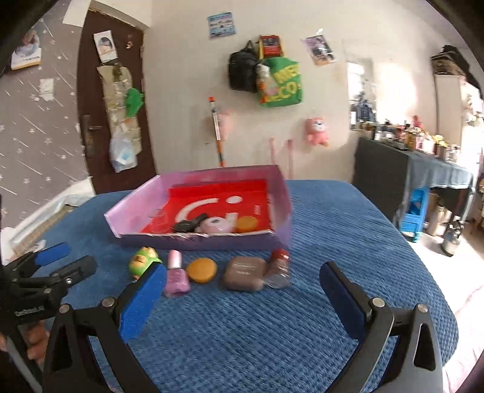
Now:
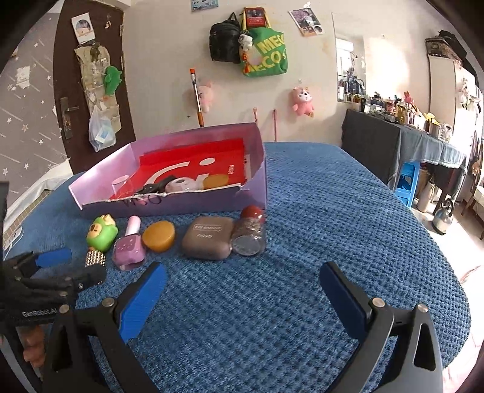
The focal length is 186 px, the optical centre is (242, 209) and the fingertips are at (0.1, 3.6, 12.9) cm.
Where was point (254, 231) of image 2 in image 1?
[282, 270]
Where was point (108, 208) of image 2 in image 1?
[148, 240]
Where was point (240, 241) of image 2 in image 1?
[271, 277]
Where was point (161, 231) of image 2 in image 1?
[204, 267]
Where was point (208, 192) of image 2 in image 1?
[244, 236]
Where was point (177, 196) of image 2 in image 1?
[217, 237]
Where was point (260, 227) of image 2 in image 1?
[286, 266]
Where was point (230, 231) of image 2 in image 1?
[263, 269]
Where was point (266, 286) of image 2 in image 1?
[291, 312]
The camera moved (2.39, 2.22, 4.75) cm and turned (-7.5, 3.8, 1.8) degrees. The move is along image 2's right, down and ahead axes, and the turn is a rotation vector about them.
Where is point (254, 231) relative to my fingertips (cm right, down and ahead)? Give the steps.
Match in image 1: (282, 270)
Lens distortion: too large to triangulate
Depth ≈ 16.0 cm
Right of the camera = (x - centre x) · depth / focal length = (254 - 242) · 16.0 / 186 = 1.0 cm
Down from the camera = (y - centre y) · depth / focal length = (231 - 209) · 16.0 / 186 = 1.9 cm
Offset = (right, down, depth) - fingertips = (1.0, 1.9, 16.0) - (0.1, 3.6, 12.9) = (0.9, -1.7, 3.1) cm
Between the fingers? no
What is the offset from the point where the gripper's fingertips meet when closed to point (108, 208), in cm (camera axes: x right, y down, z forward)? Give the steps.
Match in image 1: (148, 240)
Lens distortion: too large to triangulate
Depth ≈ 21.6 cm
Right of the camera ≈ -19.3 cm
Down from the camera ≈ -0.2 cm
Offset = (right, down, depth) - fingertips = (-19.3, -0.2, 21.6) - (0.1, 3.6, 12.9) = (-19.4, -3.8, 8.7) cm
Between the fingers? no
